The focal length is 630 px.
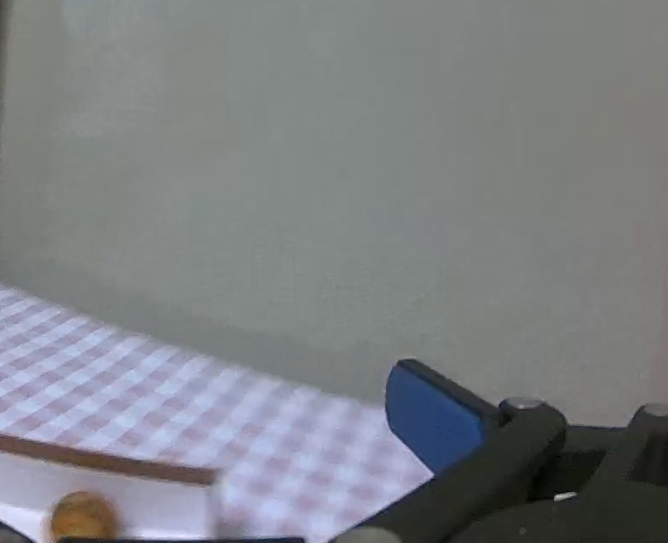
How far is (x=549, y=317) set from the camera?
0.475 m

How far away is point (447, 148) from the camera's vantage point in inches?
18.44

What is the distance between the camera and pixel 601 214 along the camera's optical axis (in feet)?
1.471

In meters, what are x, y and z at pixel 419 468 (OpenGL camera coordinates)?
(0.061, -0.131, -0.410)

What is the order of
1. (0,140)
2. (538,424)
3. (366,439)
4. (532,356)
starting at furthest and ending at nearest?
1. (0,140)
2. (532,356)
3. (366,439)
4. (538,424)

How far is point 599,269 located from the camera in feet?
1.501

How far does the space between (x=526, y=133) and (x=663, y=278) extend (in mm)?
156

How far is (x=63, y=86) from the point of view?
541 millimetres

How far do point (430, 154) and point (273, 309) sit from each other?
0.599ft

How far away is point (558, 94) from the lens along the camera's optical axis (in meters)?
0.438

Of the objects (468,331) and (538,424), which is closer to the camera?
(538,424)

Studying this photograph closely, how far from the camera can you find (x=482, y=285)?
484mm

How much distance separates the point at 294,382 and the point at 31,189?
320 millimetres

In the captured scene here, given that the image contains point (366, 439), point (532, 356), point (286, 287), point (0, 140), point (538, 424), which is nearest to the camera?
point (538, 424)

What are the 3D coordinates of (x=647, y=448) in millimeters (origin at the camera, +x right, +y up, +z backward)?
(50, -28, -88)

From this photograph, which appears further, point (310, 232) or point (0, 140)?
point (0, 140)

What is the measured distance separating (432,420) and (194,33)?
0.461m

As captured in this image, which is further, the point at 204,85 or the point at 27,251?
the point at 27,251

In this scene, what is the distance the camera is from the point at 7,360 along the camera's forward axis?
42.5 cm

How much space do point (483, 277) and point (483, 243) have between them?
2.6 centimetres

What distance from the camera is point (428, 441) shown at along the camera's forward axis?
122 mm

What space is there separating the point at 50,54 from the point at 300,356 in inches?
14.48

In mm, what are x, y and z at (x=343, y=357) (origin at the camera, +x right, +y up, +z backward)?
(9, -71, -525)
